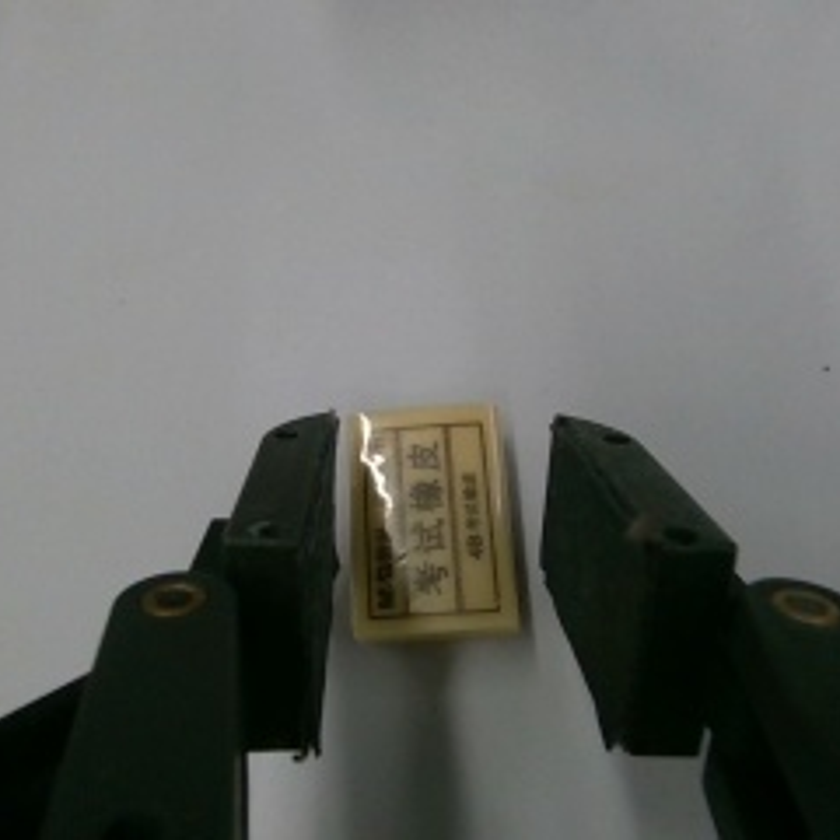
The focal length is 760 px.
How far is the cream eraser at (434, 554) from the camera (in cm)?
10.9
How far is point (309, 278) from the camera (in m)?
0.140
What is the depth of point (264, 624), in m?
0.073
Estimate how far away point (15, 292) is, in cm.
14.7
